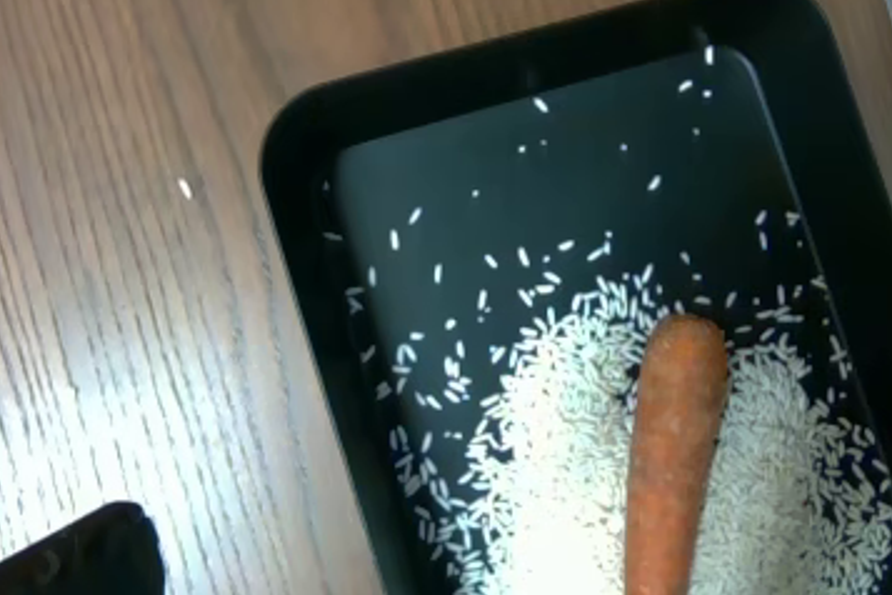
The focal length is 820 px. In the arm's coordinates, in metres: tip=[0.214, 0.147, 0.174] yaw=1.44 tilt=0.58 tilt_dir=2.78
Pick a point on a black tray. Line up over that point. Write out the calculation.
Black tray: at (301, 156)
Spot straight below the gripper: (445, 415)
Gap right in the picture: about -0.049 m
Gap up in the picture: about 0.083 m
Picture right, in the arm's axes = (cos(yaw), sin(yaw)) = (cos(1.44), sin(1.44)) = (0.130, 0.991)
Picture up, in the arm's axes = (-sin(yaw), cos(yaw)) = (-0.991, 0.130)
Move = gap right * picture right + gap up * picture up = -0.049 * (0.130, 0.991) + 0.083 * (-0.991, 0.130) = (-0.089, -0.038) m
Target = tip + move = (0.214, 0.147) + (-0.089, -0.038) = (0.125, 0.109) m
Distance to move = sqrt((-0.089)^2 + (-0.038)^2) = 0.097 m
Already lined up (within 0.02 m)? 0.097 >= 0.02, so no
